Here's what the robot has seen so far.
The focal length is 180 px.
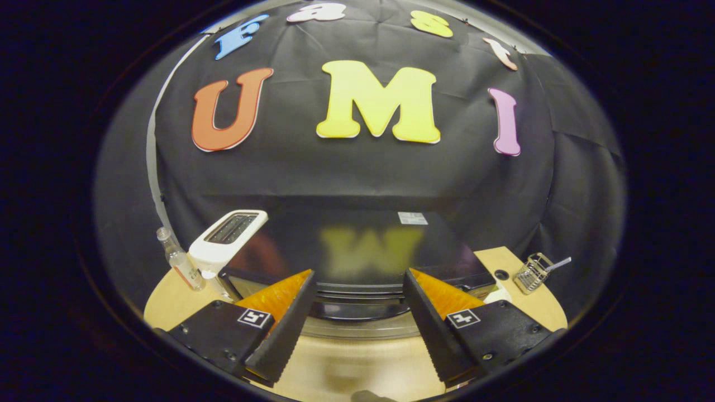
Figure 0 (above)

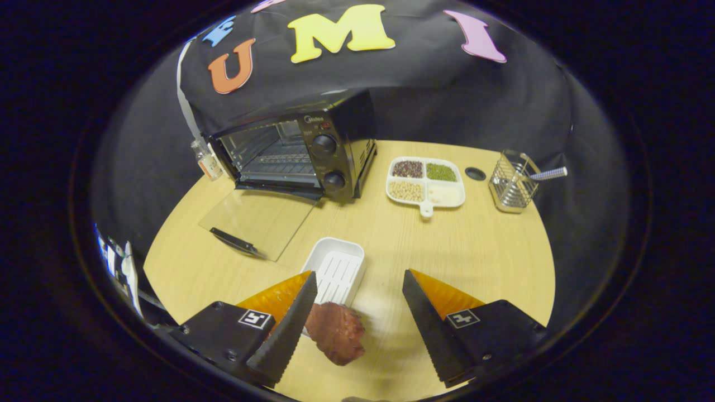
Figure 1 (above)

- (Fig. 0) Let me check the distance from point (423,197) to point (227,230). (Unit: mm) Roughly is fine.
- 509 millimeters
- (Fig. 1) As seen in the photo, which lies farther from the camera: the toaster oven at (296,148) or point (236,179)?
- The toaster oven at (296,148)
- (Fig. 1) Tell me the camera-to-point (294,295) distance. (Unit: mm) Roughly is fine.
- 99 millimeters
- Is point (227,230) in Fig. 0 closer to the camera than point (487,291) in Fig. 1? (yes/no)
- No
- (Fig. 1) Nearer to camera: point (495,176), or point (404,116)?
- Point (495,176)
